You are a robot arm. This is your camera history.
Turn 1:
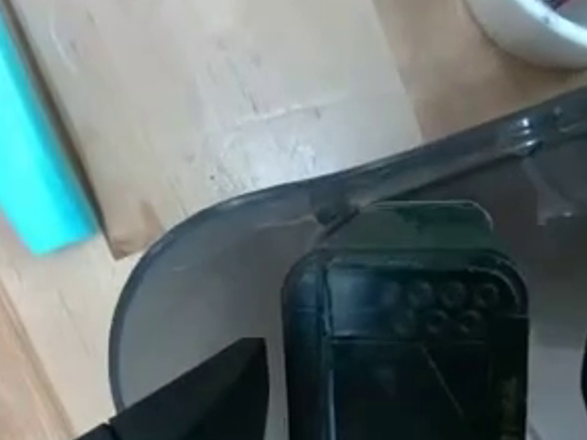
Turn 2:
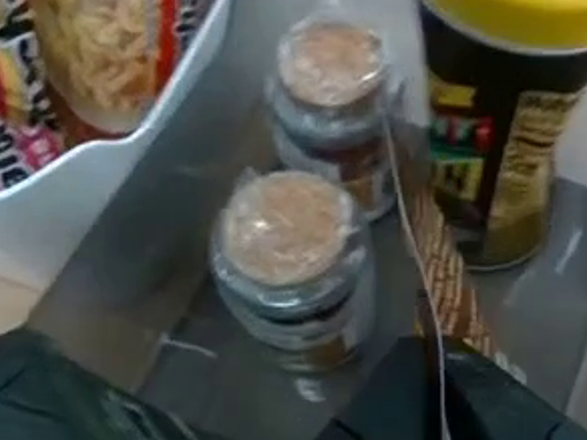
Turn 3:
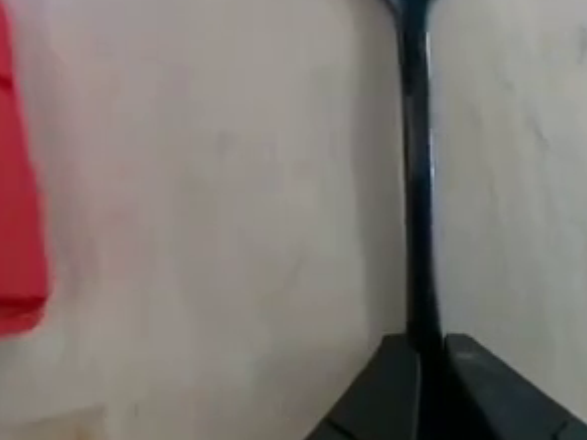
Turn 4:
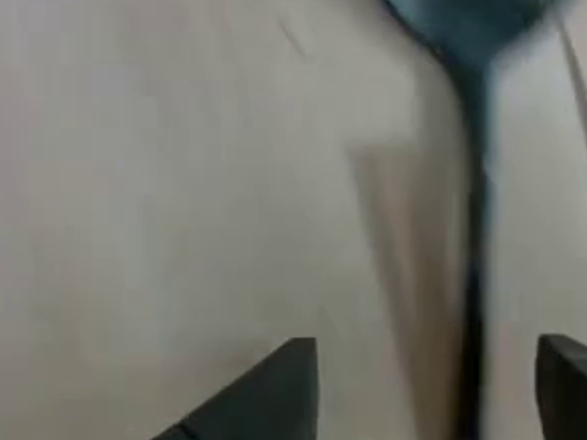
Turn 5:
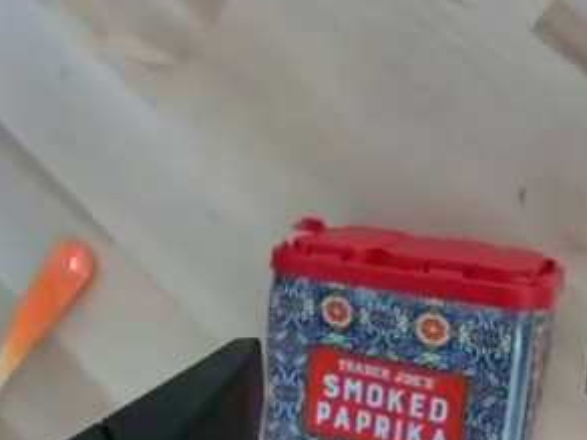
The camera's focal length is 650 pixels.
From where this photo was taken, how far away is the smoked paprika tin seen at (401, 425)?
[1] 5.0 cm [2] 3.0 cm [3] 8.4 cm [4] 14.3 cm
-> [4] 14.3 cm
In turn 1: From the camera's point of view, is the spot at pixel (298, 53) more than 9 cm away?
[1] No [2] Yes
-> [2] Yes
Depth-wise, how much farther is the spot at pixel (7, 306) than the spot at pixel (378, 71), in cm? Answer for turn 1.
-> 2.9 cm
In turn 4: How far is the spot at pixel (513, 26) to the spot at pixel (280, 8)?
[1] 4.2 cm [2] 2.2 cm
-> [1] 4.2 cm
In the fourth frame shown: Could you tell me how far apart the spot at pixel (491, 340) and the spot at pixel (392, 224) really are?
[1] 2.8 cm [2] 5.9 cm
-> [1] 2.8 cm
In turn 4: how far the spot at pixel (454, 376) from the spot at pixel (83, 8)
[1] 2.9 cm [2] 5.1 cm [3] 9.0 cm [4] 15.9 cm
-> [3] 9.0 cm
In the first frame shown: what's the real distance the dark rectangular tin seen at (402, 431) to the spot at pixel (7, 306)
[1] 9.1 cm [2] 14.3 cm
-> [2] 14.3 cm
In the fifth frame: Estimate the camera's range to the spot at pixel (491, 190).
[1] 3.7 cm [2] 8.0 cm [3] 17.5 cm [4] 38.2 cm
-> [3] 17.5 cm
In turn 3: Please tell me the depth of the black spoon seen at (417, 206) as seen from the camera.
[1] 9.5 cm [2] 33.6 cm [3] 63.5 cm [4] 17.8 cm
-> [1] 9.5 cm
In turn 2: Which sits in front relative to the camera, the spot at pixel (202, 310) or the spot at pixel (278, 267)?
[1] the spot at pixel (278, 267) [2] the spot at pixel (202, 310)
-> [1] the spot at pixel (278, 267)
